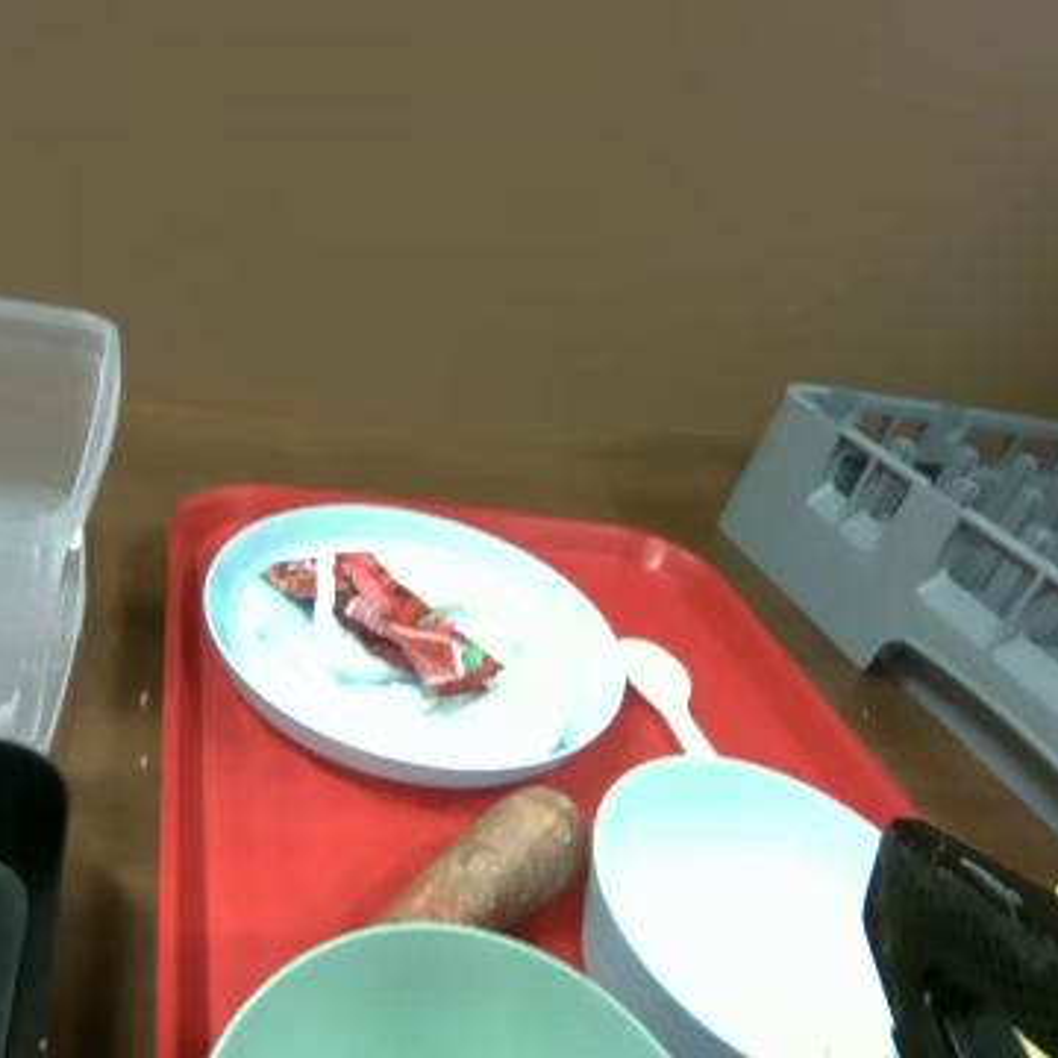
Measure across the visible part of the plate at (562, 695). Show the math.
Actual size ≈ 18.0 cm
Edge pixels: (207, 585), (617, 711)
Apparent size = √((617 - 207)² + (711 - 585)²) = 429 px
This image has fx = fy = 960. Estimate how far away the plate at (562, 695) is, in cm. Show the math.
Distance from the camera = focal length · actual size / apparent size = 960 · 18.0 / 429 = 40.3 cm
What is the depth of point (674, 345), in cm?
65.5
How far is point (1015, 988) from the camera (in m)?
0.072
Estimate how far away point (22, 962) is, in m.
0.257
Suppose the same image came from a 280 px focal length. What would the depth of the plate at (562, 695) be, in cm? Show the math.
Distance from the camera = focal length · actual size / apparent size = 280 · 18.0 / 429 = 11.7 cm
